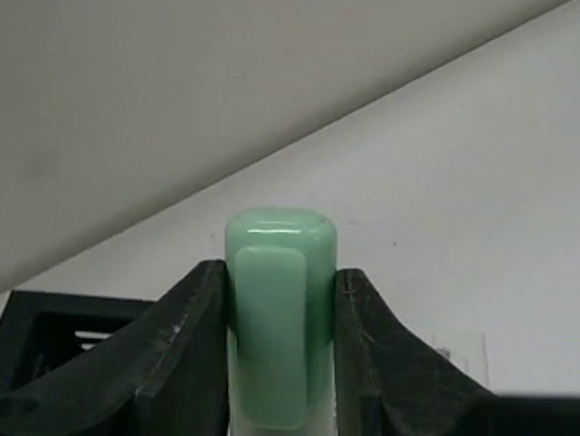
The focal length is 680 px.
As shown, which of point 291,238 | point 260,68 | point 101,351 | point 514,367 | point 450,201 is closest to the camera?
point 101,351

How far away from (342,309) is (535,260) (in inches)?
15.68

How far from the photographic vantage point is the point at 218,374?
0.423 ft

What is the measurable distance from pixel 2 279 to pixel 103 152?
111 millimetres

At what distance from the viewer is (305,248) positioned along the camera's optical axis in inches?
5.57

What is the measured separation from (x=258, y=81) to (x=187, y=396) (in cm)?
40.2

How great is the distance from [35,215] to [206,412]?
354mm

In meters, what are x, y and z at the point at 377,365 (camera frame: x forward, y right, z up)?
(0.090, 0.012, -0.019)

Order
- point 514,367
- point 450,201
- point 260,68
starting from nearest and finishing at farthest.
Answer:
1. point 514,367
2. point 260,68
3. point 450,201

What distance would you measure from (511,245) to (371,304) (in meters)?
0.397

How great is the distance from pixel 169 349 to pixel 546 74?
57.9 centimetres

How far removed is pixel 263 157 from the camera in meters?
0.542

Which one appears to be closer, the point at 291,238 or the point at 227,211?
the point at 291,238

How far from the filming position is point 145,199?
489mm

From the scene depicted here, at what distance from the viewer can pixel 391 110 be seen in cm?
56.8

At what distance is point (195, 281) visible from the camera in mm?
133

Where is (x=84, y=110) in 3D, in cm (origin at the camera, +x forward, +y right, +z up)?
(40.5, -12.2, 6.4)

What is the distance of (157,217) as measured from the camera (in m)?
0.498

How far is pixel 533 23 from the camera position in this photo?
643 millimetres

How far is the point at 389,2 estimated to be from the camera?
20.22 inches

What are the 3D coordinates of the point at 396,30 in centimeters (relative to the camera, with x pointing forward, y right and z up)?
(54.1, 8.5, 15.0)

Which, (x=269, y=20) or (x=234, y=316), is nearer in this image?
(x=234, y=316)

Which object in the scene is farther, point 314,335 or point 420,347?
point 314,335
